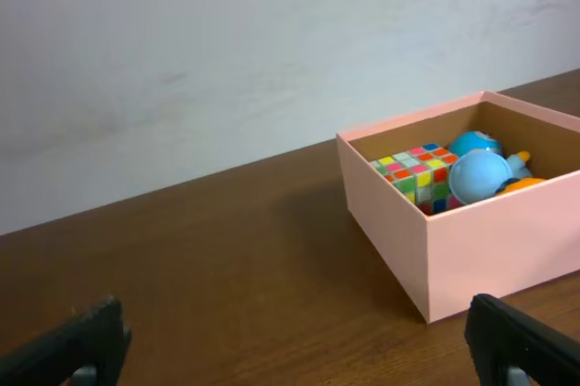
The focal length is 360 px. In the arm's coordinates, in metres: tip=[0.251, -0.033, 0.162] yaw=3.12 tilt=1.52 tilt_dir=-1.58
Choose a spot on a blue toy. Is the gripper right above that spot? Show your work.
Blue toy: pixel (481, 172)
Spot straight below the gripper: below the picture
Gap right in the picture ≈ 0.150 m
Gap up in the picture ≈ 0.226 m
Picture right, in the arm's axes = (cos(yaw), sin(yaw)) = (cos(3.12), sin(3.12)) = (-1.000, 0.022)
Picture up, in the arm's axes = (-sin(yaw), cos(yaw)) = (-0.022, -1.000)
Move = gap right · picture right + gap up · picture up = 0.150 · (-1.000, 0.022) + 0.226 · (-0.022, -1.000) = (-0.155, -0.223) m
New position = tip + move = (0.251, -0.033) + (-0.155, -0.223) = (0.096, -0.256) m
Distance to move = √((-0.155)² + (-0.223)²) = 0.272 m
Lined up (within 0.02 m)? 0.272 ≥ 0.02, so no
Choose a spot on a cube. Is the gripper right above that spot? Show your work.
Cube: pixel (418, 172)
Spot straight below the gripper: below the picture
Gap right in the picture ≈ 0.104 m
Gap up in the picture ≈ 0.265 m
Picture right, in the arm's axes = (cos(yaw), sin(yaw)) = (cos(3.12), sin(3.12)) = (-1.000, 0.022)
Picture up, in the arm's axes = (-sin(yaw), cos(yaw)) = (-0.022, -1.000)
Move = gap right · picture right + gap up · picture up = 0.104 · (-1.000, 0.022) + 0.265 · (-0.022, -1.000) = (-0.110, -0.263) m
New position = tip + move = (0.251, -0.033) + (-0.110, -0.263) = (0.141, -0.296) m
Distance to move = √((-0.110)² + (-0.263)²) = 0.285 m
Lined up (within 0.02 m)? 0.285 ≥ 0.02, so no
